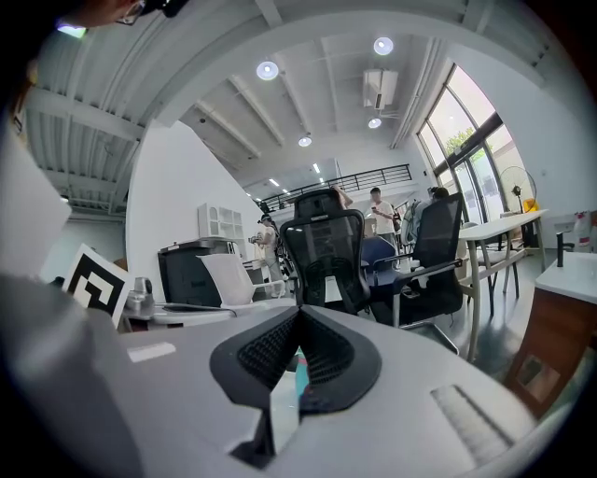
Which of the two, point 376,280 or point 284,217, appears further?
point 284,217

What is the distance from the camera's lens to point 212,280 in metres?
0.914

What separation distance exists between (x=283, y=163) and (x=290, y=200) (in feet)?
5.682

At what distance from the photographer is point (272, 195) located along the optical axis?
6794 millimetres

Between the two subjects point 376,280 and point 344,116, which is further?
point 344,116

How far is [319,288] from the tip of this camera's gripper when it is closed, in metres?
0.803

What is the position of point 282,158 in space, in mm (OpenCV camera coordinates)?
(-807, -3624, 5946)

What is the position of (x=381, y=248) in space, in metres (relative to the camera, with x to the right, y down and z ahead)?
(0.895, 0.131, 1.418)

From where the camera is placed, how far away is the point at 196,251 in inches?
36.06

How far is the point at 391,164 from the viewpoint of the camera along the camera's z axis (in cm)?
483.0

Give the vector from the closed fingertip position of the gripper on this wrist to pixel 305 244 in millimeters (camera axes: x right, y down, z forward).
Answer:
(43, -9, 754)

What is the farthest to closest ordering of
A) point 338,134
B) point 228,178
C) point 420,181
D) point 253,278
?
point 338,134
point 420,181
point 228,178
point 253,278

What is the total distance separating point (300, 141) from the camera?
501.7 centimetres

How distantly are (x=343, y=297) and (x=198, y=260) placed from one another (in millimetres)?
1047

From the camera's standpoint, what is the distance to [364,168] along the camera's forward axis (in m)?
5.194

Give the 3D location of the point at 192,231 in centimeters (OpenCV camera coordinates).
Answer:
(-186.9, -10.2, 210.5)

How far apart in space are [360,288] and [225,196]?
339.7 cm

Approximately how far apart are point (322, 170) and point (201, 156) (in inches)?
185.39

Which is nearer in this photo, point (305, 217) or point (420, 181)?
point (305, 217)

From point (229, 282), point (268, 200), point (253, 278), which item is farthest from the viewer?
point (268, 200)

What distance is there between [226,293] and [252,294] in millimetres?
379

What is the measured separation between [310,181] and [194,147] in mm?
4728

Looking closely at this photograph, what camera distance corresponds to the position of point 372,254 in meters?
1.442

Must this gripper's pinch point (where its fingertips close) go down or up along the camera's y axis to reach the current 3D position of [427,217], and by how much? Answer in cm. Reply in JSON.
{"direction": "up", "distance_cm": 19.1}

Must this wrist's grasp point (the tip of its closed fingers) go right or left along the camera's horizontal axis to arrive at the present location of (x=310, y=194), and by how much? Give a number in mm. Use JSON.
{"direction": "right", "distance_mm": 68}

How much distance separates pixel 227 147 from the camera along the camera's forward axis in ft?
18.194

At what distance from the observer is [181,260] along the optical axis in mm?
897
